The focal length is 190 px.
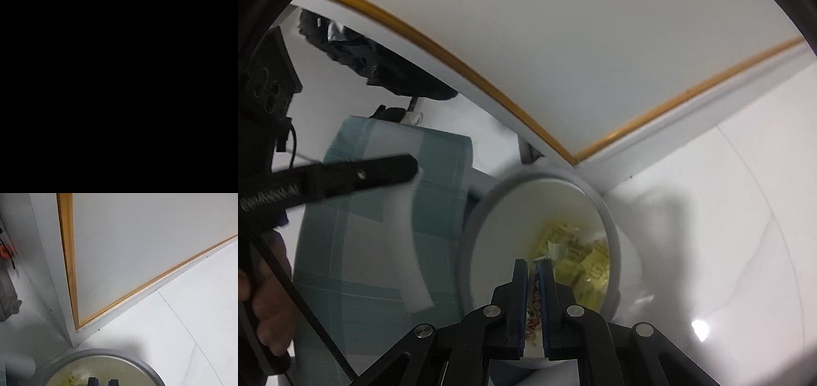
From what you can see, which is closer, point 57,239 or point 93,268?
point 57,239

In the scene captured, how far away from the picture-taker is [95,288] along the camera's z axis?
30.6 centimetres

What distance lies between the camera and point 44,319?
1.619 feet

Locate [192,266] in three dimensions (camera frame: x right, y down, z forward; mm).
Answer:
(263, -95, 646)

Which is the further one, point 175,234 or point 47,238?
point 175,234

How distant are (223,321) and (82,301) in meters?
0.524

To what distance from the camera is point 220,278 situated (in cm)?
66.8

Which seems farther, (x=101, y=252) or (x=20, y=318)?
(x=20, y=318)

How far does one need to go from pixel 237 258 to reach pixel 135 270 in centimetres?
66.2

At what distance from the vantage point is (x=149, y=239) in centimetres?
28.1

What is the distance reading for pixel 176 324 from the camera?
0.551 m

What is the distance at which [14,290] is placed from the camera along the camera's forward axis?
511mm

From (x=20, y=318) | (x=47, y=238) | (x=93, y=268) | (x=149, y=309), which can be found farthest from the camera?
(x=149, y=309)

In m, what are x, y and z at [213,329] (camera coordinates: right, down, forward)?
(0.323, 0.117, 0.571)

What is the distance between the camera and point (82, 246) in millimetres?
198

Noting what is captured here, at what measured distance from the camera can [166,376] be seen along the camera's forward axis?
478 millimetres

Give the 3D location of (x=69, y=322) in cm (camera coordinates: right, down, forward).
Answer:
(-9.4, 6.1, 34.7)

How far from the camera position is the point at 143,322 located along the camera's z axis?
53.3 centimetres

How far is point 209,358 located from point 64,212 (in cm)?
58.0

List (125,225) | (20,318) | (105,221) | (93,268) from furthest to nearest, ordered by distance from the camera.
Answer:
(20,318) > (93,268) > (125,225) > (105,221)

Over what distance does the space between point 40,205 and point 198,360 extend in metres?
0.570

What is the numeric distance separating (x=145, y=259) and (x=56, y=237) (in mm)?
205

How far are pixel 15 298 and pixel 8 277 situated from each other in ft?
0.268
